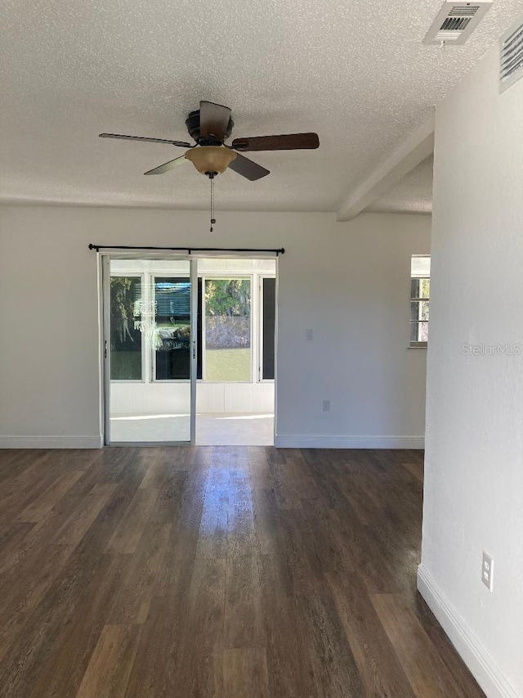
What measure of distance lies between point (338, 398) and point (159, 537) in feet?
8.33

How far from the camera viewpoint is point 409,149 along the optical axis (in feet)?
8.75

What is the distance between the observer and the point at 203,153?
7.25 ft

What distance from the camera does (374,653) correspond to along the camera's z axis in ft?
6.09

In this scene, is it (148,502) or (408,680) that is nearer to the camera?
(408,680)

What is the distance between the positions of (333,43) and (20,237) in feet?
12.9

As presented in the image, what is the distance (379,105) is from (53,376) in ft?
13.1

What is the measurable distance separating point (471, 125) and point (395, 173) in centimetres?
119

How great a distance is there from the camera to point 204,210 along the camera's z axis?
4613 millimetres

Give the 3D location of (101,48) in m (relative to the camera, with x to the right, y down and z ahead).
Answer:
(-0.63, -1.19, 1.78)

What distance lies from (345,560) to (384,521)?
0.63 metres

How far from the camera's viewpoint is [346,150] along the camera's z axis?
9.42ft

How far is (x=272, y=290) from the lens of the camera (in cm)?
677

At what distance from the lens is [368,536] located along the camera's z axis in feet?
9.35

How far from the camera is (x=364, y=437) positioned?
480 centimetres

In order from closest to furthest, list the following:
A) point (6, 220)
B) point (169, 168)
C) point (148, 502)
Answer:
point (169, 168) < point (148, 502) < point (6, 220)

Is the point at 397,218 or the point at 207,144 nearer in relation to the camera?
the point at 207,144

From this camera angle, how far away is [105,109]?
2.31m

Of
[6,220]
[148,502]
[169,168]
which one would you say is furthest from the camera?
[6,220]

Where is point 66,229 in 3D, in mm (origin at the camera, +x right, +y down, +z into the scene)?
(-1997, -1222, 4586)

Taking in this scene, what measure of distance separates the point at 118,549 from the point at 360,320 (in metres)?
3.19

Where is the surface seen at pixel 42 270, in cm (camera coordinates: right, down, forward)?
(-224, -80, 459)
